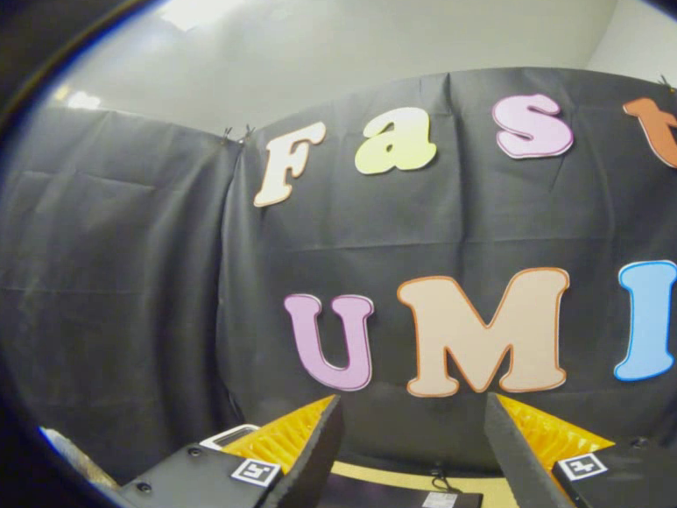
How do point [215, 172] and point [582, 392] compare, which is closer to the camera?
point [582, 392]
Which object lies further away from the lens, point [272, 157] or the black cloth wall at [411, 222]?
point [272, 157]
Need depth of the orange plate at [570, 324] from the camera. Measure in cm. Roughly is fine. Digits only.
Orange plate not visible.
